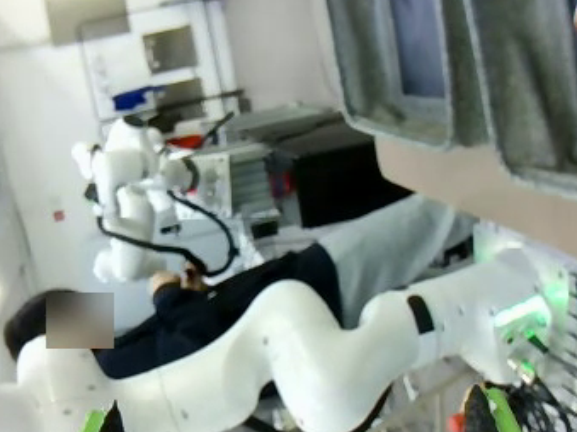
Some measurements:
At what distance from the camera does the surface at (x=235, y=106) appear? Roughly 6.20 m
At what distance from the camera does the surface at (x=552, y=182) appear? Roughly 0.45 m
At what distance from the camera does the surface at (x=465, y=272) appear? Roughly 0.87 m
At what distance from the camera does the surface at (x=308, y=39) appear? Roughly 3.74 m
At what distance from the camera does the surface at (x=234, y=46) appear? Roughly 5.93 m
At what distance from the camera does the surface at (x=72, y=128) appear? Roughly 5.83 m
